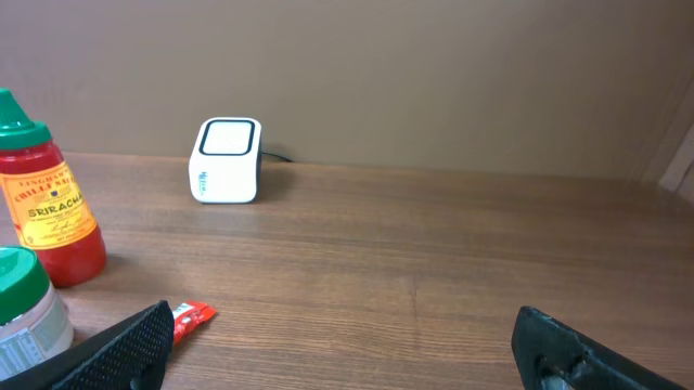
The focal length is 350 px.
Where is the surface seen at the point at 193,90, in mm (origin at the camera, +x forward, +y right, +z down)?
(582, -249, -172)

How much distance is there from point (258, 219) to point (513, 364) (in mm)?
323

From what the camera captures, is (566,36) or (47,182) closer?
(47,182)

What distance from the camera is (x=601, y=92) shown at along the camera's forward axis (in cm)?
56.1

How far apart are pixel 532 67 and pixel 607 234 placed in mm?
271

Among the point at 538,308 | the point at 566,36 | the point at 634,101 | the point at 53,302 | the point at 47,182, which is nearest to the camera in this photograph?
the point at 53,302

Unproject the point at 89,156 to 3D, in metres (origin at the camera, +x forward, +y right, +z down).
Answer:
(0.619, -0.451, -0.067)

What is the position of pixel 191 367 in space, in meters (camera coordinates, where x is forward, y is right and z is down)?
(0.270, -0.118, 0.135)

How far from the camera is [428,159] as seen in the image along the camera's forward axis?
24.62 inches

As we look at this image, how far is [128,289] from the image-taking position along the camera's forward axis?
340 millimetres

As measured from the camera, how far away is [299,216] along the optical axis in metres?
0.473

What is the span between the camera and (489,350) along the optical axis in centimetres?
29.6

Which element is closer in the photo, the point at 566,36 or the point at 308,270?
the point at 308,270

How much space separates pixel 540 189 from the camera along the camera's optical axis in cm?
57.8

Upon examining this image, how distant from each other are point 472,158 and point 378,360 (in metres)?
0.439

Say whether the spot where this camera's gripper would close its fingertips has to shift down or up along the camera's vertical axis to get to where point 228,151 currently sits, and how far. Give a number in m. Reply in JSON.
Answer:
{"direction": "up", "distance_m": 0.094}

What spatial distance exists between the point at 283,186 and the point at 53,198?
0.290 m

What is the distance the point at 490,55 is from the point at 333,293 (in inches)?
17.21

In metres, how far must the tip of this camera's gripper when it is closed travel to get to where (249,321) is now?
0.247

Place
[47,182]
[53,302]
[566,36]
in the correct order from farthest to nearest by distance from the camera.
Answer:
[566,36], [47,182], [53,302]

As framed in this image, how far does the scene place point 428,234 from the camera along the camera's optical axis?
17.57 inches

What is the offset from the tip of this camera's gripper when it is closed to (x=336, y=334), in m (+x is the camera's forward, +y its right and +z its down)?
(0.210, -0.006, 0.087)

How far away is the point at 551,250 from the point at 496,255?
0.245ft

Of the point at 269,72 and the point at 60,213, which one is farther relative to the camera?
the point at 269,72

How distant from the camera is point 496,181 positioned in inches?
23.45

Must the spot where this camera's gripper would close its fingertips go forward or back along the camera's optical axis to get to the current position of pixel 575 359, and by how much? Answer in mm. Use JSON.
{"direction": "back", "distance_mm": 25}

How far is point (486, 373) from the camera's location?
0.278 meters
